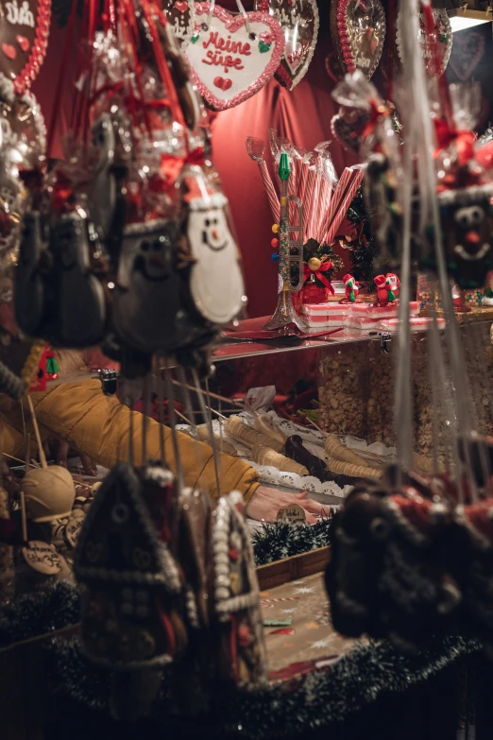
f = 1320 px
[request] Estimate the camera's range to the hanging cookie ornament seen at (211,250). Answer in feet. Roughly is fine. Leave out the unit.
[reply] 4
